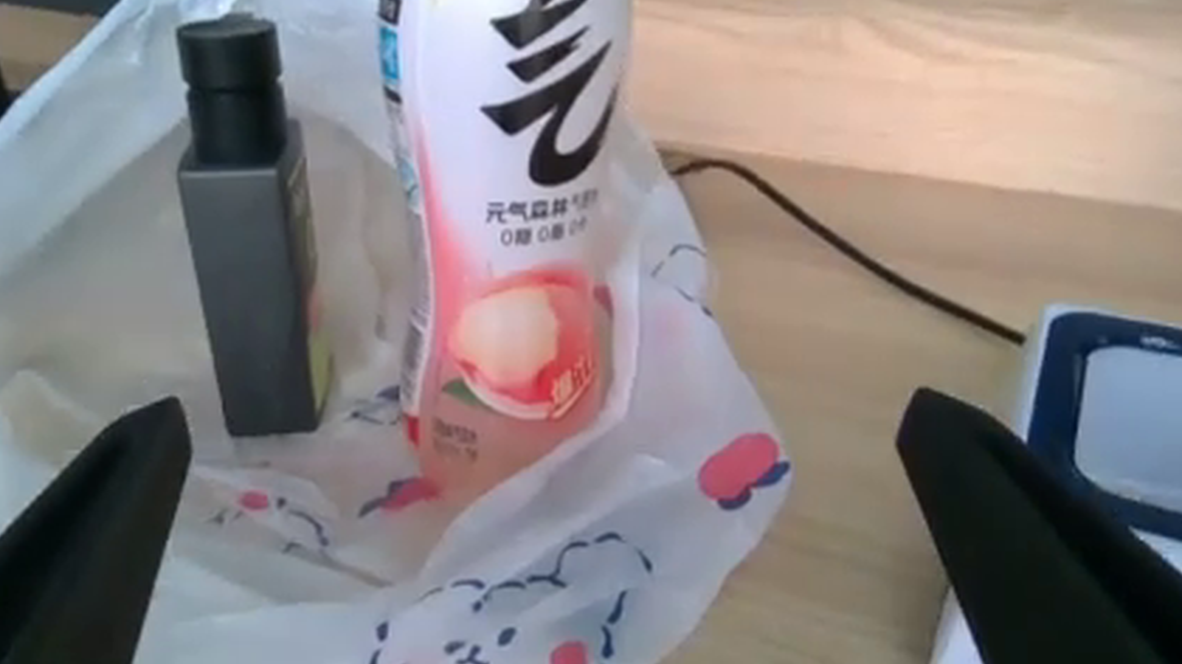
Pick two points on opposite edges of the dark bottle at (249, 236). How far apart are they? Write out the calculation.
Real size ~ 13.5 cm
Edge pixels: (222, 22), (275, 435)
Size in pixels = sqrt((275 - 222)**2 + (435 - 22)**2) = 416 px
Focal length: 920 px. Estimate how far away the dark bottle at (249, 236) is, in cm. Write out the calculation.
Distance from the camera = focal length * real size / size in pixels = 920 * 13.5 / 416 = 29.9 cm
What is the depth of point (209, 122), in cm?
28.1
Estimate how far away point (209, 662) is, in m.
0.258
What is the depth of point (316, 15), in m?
0.338
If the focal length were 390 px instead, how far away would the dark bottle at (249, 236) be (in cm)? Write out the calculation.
Distance from the camera = focal length * real size / size in pixels = 390 * 13.5 / 416 = 12.7 cm
